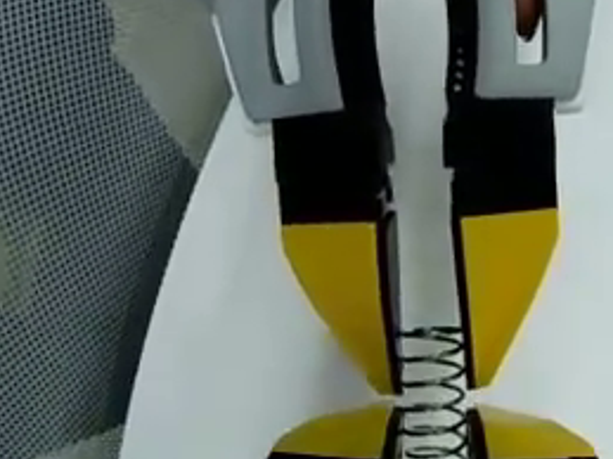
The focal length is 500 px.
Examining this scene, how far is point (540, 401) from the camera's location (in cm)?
20.3

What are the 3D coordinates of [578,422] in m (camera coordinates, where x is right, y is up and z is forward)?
(0.121, -0.093, 0.196)

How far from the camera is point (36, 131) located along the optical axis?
8.74 inches

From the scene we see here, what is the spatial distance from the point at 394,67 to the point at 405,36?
0.075ft

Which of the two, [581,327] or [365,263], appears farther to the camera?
[581,327]

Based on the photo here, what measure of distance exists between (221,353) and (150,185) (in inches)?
4.30

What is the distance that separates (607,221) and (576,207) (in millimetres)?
18

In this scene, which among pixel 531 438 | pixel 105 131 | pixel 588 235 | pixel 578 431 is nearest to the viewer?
pixel 531 438

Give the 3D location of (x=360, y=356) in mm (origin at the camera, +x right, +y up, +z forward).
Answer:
(12, -29, 112)

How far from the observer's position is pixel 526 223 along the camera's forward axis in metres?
0.093

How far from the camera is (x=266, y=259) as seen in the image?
25.0cm

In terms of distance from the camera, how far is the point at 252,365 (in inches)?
9.36

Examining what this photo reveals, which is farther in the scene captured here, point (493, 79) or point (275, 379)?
point (275, 379)

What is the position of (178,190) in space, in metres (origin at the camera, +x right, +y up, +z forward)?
(-0.082, 0.023, 0.311)

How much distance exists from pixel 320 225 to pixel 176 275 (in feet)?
0.569

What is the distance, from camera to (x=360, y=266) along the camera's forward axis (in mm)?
104

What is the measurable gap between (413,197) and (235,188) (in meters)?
0.093

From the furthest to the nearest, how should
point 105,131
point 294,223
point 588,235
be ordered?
point 105,131 > point 588,235 > point 294,223

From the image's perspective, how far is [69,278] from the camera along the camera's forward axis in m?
0.251

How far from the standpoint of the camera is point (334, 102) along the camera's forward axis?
9.8 cm

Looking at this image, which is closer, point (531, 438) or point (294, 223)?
point (531, 438)

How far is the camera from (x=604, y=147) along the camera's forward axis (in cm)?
22.6

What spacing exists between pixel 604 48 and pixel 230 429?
0.293 m
